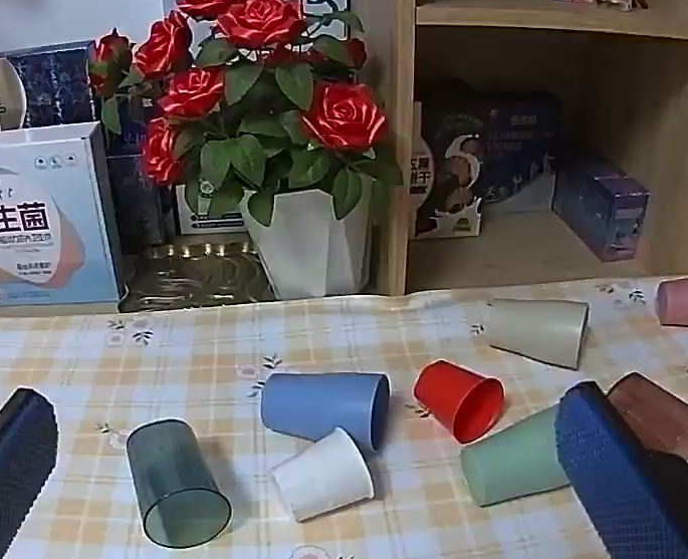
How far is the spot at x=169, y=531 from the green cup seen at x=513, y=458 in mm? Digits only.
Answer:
278
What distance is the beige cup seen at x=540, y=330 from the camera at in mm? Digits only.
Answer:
642
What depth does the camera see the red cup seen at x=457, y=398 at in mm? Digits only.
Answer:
544
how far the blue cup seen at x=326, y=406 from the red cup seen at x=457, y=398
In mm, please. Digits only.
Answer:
117
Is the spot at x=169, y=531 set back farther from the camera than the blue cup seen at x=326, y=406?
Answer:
no
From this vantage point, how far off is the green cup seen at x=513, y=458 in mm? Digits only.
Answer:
480
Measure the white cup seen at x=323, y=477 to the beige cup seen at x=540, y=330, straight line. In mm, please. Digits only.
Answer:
299
